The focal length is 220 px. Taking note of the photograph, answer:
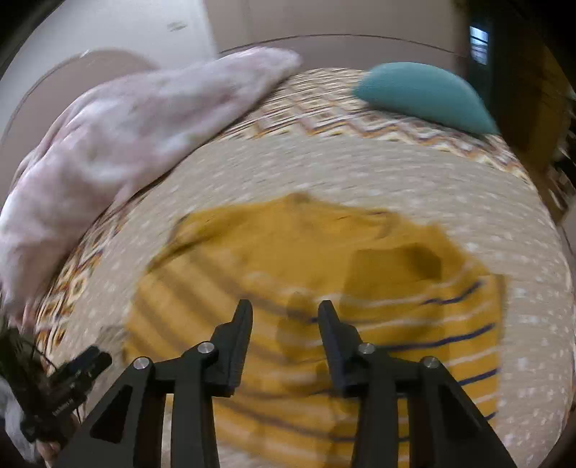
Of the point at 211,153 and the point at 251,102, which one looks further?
the point at 251,102

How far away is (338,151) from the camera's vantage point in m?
0.378

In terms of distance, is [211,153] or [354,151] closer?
[354,151]

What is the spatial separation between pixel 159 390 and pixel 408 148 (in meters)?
0.479

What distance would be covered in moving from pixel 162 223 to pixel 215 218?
14.3 cm

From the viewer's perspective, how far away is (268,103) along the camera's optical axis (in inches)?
26.34

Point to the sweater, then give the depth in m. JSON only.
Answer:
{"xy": [324, 259], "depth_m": 0.211}

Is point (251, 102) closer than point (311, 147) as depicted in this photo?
No

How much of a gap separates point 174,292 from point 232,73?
2.237ft

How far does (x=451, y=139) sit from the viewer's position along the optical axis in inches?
14.61

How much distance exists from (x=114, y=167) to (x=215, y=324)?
0.441 m

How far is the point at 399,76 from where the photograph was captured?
0.406 meters

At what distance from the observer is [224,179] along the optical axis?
0.386m

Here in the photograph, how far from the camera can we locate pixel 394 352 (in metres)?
0.146

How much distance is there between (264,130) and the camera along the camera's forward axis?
0.506 m

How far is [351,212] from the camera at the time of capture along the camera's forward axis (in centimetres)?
26.8

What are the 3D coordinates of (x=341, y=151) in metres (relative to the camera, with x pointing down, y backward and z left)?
(-0.179, -0.379, -0.106)

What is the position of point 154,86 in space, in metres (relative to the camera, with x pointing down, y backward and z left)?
(-0.407, -0.380, 0.332)
